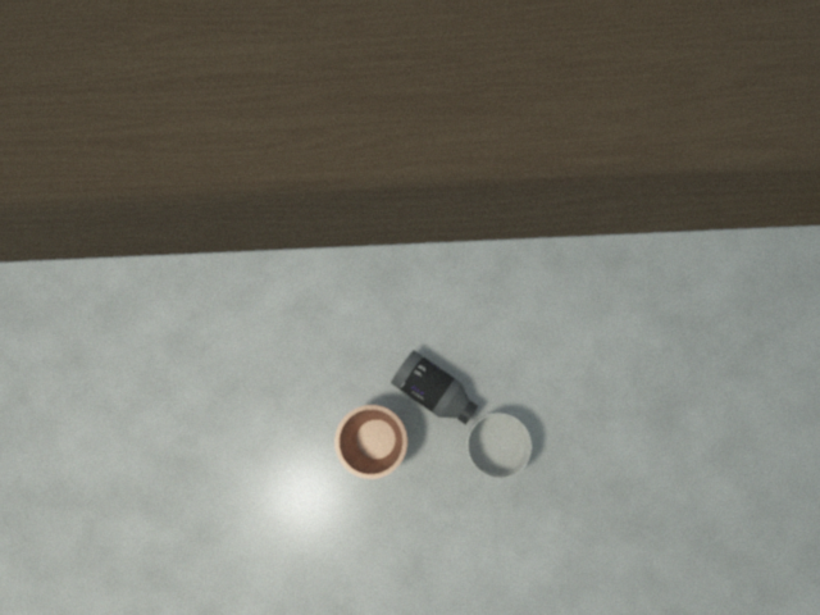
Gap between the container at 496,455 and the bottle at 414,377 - 0.007 m
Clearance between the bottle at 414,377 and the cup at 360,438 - 0.030 m
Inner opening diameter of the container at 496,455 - 0.077 m
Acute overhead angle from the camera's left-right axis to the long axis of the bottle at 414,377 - 35°
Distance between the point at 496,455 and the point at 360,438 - 0.179 m
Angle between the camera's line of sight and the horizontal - 81°
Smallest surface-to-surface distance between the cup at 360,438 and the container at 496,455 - 0.074 m
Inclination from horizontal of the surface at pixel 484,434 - 0°
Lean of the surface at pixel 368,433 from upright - 90°
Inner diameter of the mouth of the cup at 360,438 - 0.079 m
